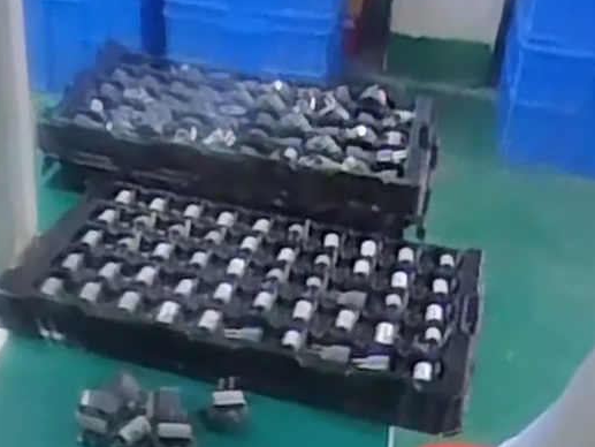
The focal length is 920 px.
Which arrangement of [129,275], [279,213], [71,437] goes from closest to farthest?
[71,437]
[129,275]
[279,213]

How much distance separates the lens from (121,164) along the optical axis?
0.877 metres

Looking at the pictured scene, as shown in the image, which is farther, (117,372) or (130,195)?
(130,195)

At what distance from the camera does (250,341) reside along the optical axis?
68.1cm

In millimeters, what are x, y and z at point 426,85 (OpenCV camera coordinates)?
(376, -403, 2773)

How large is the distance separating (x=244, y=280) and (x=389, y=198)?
0.556 feet

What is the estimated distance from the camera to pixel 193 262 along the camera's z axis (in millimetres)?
768

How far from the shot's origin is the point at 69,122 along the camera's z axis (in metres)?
0.872

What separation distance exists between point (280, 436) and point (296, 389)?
36 millimetres

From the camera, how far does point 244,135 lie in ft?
2.964

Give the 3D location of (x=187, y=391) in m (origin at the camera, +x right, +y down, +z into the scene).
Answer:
(-0.079, 0.120, 0.652)

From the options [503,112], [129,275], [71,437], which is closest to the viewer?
[71,437]

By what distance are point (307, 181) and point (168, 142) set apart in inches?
5.70

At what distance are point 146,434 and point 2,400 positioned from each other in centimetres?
12.6

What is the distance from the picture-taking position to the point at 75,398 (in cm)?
67.3

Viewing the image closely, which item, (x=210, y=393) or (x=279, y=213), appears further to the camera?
(x=279, y=213)

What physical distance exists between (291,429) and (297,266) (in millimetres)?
167

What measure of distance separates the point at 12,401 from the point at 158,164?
0.999 feet

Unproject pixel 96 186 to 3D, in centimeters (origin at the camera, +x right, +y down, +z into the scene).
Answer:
(-19.2, -3.6, 87.3)

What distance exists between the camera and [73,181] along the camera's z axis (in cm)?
90.1

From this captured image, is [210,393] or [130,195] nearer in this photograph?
[210,393]

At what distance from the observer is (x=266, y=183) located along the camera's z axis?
0.862 metres

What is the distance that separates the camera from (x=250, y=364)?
668 mm
